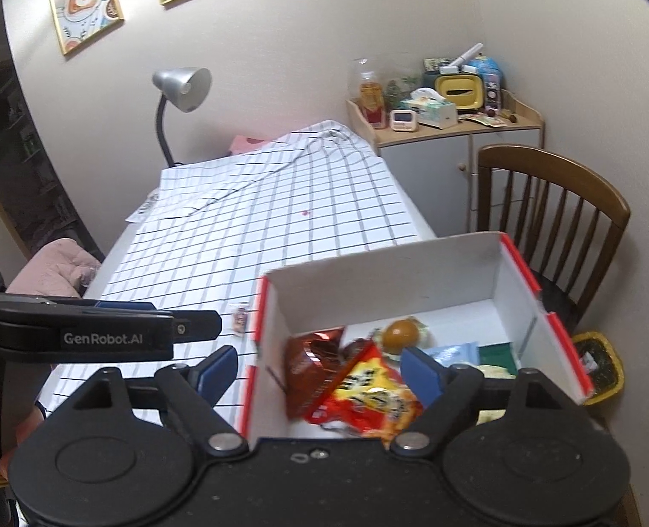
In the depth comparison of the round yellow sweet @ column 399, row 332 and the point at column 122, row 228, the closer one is the round yellow sweet @ column 399, row 332.
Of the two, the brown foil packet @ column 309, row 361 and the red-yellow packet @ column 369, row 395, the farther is the brown foil packet.
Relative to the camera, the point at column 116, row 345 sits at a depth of 104mm.
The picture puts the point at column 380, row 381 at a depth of 251mm.
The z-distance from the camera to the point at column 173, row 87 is 707mm.
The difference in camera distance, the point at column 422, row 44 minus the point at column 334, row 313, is 519mm.
